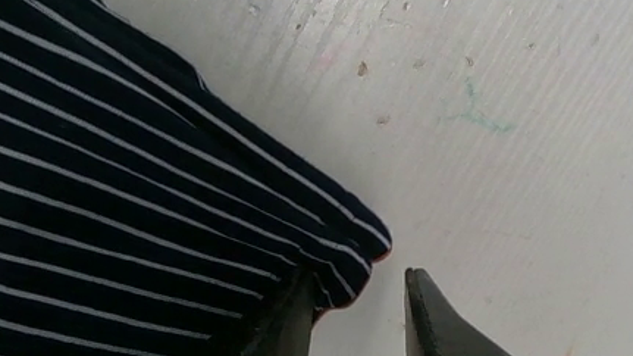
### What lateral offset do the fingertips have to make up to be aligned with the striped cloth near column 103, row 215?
6.1 cm to the left.

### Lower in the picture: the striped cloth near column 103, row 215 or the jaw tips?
The jaw tips.

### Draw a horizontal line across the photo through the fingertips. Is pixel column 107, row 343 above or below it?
Below.

